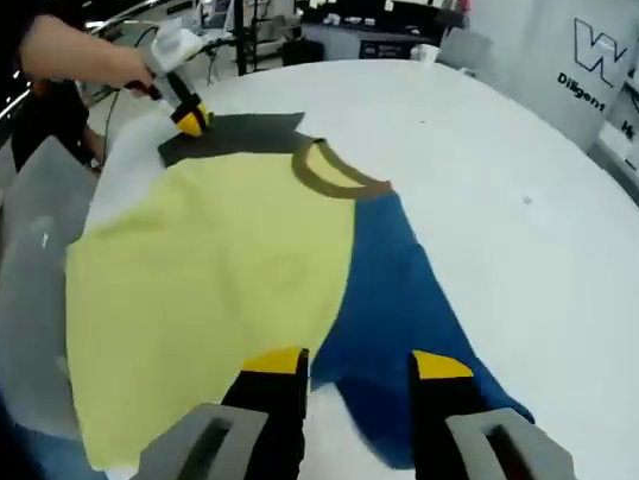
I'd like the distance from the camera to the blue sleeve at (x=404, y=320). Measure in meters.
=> Approx. 0.18 meters.
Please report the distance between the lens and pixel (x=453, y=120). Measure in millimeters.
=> Approx. 404 millimeters.
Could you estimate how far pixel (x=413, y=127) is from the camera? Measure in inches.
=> Approx. 15 inches.
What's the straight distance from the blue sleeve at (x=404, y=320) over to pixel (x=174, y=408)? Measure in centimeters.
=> Approx. 20 centimeters.
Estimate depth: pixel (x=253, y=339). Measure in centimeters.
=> Approx. 18 centimeters.
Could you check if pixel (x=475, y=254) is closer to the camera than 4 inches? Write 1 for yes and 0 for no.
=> 0
